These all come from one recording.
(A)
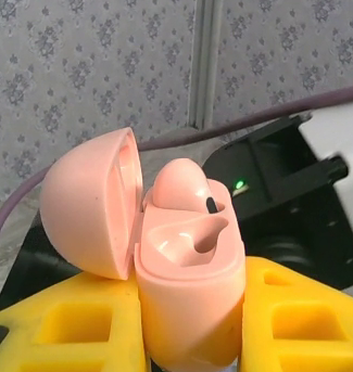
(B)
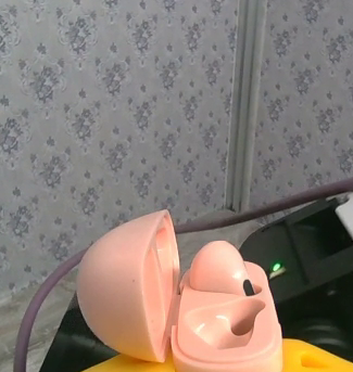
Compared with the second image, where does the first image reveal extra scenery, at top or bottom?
bottom

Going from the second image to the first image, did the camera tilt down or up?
down

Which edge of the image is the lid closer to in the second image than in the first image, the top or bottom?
bottom

